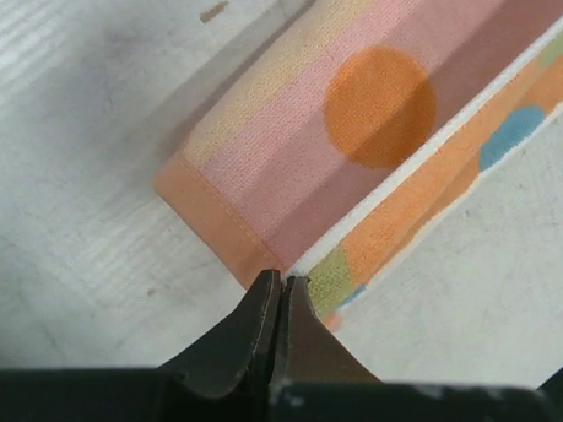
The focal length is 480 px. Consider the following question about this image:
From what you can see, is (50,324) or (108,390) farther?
(50,324)

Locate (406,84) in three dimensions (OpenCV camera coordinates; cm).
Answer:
(4.6, -4.6, 17.6)

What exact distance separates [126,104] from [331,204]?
91 mm

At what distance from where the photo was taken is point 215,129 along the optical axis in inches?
7.12

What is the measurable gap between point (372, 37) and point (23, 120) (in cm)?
13.3

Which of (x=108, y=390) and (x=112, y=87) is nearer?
(x=108, y=390)

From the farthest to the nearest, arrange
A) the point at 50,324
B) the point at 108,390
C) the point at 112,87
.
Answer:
the point at 50,324 > the point at 112,87 > the point at 108,390

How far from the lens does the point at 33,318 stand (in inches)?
8.23

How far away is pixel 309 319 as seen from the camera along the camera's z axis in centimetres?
10.4

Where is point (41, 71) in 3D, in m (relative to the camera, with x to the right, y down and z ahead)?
(-0.086, -0.050, 0.177)

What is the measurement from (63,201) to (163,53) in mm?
71

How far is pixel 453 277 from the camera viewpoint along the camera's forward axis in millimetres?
281

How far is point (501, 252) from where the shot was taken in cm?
28.6

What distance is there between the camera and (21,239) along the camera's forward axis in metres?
0.196

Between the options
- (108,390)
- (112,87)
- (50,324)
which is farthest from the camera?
(50,324)

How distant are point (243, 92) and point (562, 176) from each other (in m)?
0.206

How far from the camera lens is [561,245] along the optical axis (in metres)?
0.302

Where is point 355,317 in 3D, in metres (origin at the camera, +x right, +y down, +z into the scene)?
(0.041, 0.059, 0.267)

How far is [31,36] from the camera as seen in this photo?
0.172m

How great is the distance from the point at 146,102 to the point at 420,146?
0.348 feet

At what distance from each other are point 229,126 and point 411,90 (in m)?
0.067

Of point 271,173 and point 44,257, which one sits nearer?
point 271,173

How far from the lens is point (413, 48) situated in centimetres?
17.8
